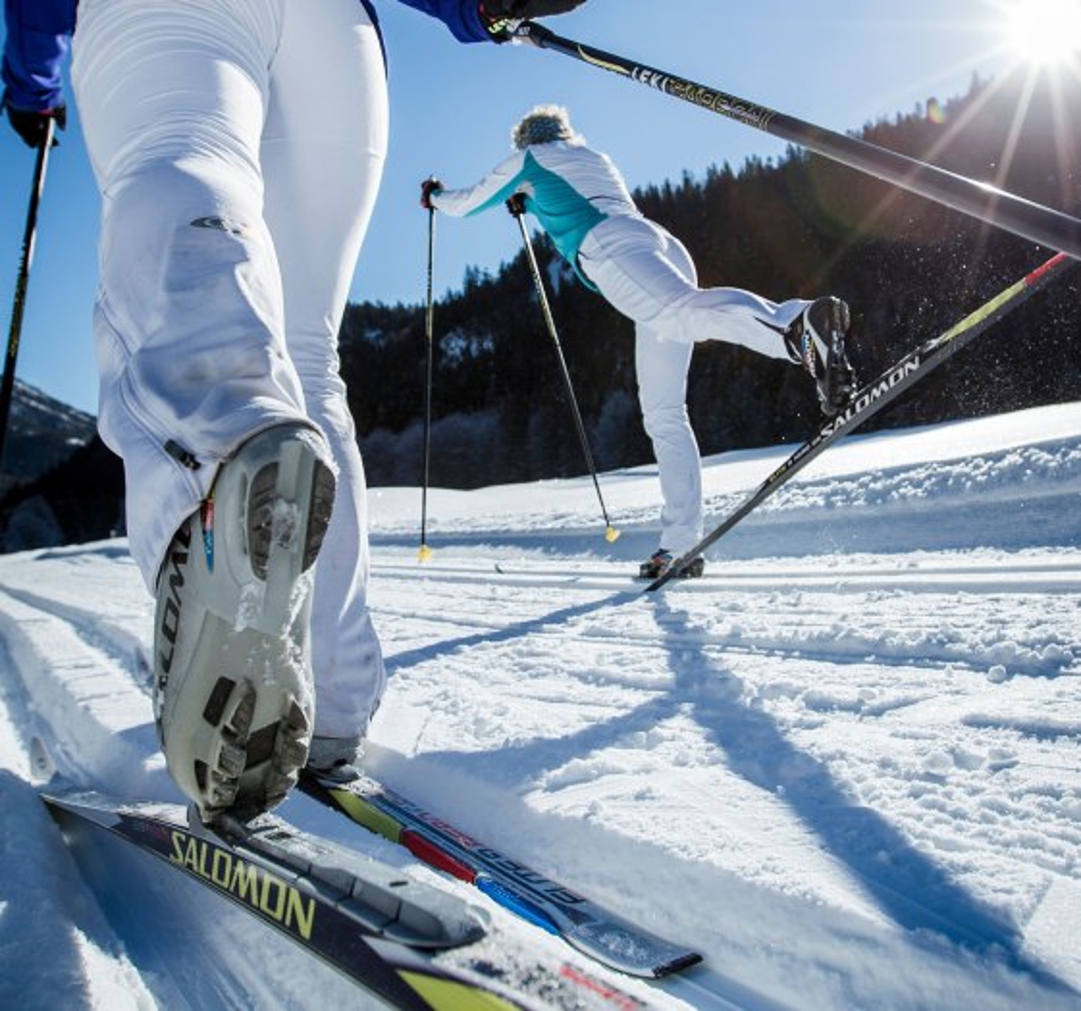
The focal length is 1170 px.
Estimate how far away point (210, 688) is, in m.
1.43
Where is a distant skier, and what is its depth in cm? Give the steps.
Position in the image: (652, 299)
Opposite edges: (513, 129), (829, 414)
Apparent size = √((829 − 513)² + (414 − 129)²) = 426 px
Actual size ≈ 133.6 cm
Distance from the camera = focal length × actual size / apparent size = 1170 × 133.6 / 426 = 366.9 cm
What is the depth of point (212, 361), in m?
1.44
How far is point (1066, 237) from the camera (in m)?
1.84
